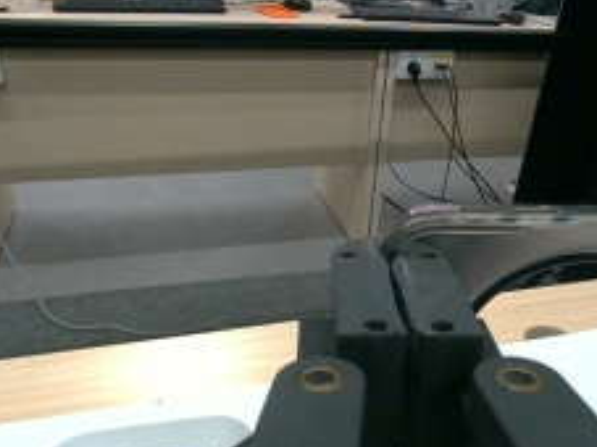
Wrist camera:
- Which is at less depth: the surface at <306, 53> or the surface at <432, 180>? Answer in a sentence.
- It looks like the surface at <306, 53> is nearer.
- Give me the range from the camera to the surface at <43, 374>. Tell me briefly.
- Close to 0.46 meters.
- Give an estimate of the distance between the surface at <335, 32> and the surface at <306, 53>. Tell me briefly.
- Estimated: 0.48 meters.
